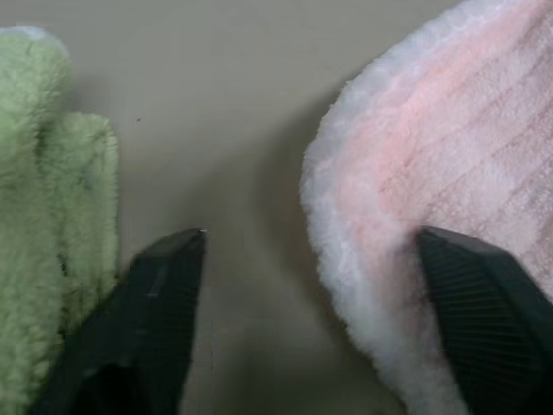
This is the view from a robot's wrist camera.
the towel seen at 479,144 depth from viewpoint: 0.112 metres
est. distance the spot at 430,216 to the towel seen at 479,144: 0.028 metres
spatial distance the spot at 535,264 to the spot at 285,55: 0.107 metres
sensor-to-spot at 535,264 distance: 0.098 metres
the spot at 285,55 camera distance: 0.150 metres
the spot at 419,254-to-spot at 112,195 depth gap: 0.021 metres
